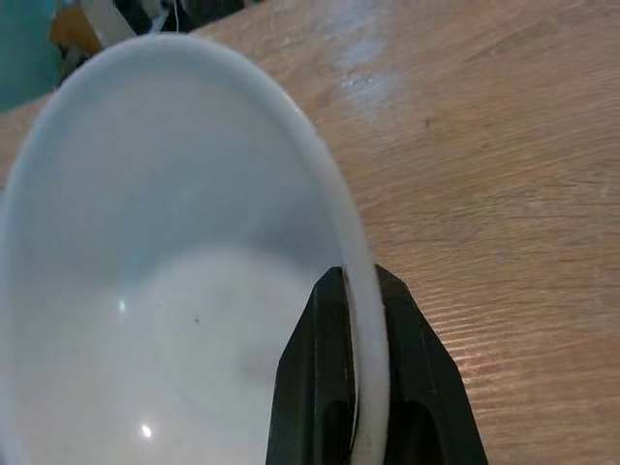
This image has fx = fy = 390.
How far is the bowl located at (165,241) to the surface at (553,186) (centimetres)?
18.0 cm
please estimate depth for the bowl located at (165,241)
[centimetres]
13.7 cm
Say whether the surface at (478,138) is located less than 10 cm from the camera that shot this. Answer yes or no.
No
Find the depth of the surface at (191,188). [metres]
0.126 m
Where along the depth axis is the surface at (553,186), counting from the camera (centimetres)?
19.2 cm
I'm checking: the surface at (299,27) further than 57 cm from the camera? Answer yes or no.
No
